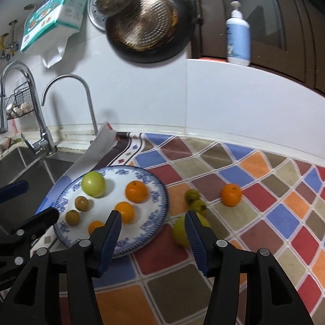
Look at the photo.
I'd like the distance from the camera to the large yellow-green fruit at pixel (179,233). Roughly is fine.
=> Approx. 18 cm
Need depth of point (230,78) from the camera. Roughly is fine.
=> Approx. 30 cm
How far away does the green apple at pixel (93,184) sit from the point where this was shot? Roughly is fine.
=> Approx. 26 cm
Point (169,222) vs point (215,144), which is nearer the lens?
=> Point (169,222)
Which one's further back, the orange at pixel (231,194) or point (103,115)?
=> Point (103,115)
